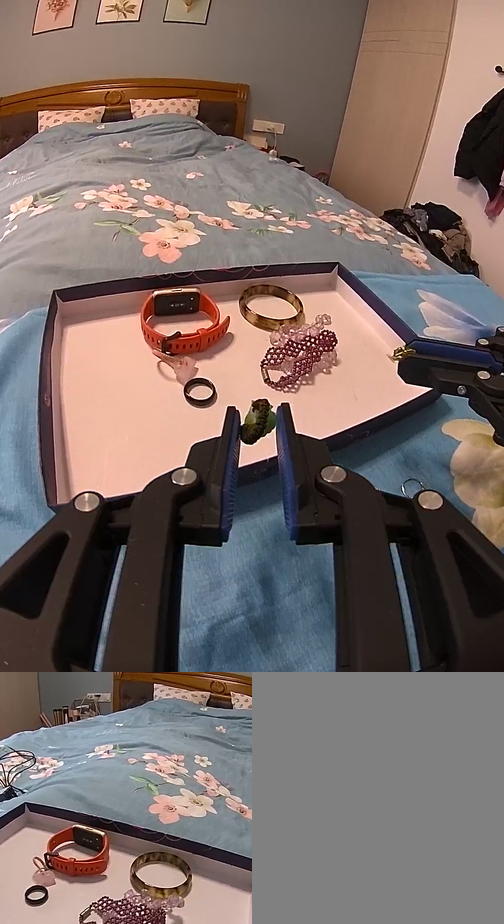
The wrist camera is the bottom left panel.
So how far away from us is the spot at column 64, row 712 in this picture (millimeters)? The spot at column 64, row 712 sits about 2453 millimeters away.
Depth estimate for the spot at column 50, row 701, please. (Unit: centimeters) Estimated at 277.5 centimeters.
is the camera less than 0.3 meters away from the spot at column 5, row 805 No
